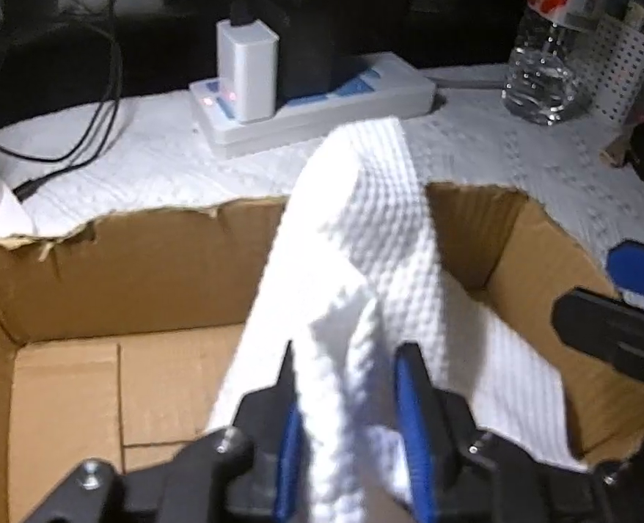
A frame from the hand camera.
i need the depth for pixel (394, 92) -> Approximately 33.2cm.
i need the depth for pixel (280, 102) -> Approximately 29.9cm.
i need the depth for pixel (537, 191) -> Approximately 30.6cm.
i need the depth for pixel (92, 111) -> Approximately 30.1cm.
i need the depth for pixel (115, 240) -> Approximately 16.1cm.
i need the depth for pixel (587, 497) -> Approximately 6.3cm.
